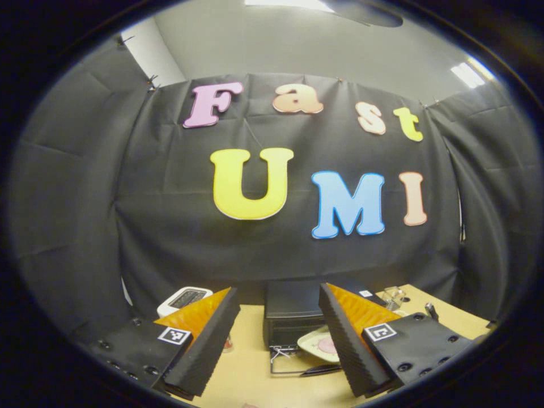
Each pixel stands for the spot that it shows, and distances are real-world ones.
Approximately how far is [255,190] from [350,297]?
66.5cm

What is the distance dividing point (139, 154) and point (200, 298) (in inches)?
30.92

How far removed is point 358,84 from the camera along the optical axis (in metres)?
0.84

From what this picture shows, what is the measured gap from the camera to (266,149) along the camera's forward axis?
76.2cm

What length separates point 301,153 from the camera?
30.41 inches

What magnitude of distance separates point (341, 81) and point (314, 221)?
40.17 inches

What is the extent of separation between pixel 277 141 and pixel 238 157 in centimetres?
19.8

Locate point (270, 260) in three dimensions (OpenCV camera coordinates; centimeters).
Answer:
(-0.6, 25.8, 69.9)

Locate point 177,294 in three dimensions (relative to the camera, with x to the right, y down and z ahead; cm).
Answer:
(-32.5, 34.7, 48.5)

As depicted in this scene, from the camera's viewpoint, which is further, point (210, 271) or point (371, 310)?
point (210, 271)

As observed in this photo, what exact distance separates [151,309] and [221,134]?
1.06 meters

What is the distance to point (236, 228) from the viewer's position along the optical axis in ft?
2.32

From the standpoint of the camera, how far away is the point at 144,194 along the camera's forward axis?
0.67m

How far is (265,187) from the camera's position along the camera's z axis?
0.75 meters

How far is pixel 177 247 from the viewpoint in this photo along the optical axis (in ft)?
2.22

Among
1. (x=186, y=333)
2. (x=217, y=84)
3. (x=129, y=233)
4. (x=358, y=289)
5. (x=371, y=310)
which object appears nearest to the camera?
(x=186, y=333)

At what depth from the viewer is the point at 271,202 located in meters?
0.72

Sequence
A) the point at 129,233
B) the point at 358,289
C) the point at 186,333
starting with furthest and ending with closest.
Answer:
the point at 129,233 > the point at 358,289 > the point at 186,333

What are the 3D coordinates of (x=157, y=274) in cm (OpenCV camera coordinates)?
(-54.1, 37.2, 66.9)

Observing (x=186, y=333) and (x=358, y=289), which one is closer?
(x=186, y=333)

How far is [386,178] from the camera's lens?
0.77 metres

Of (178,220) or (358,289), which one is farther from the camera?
(178,220)

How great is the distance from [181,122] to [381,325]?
103.2 centimetres
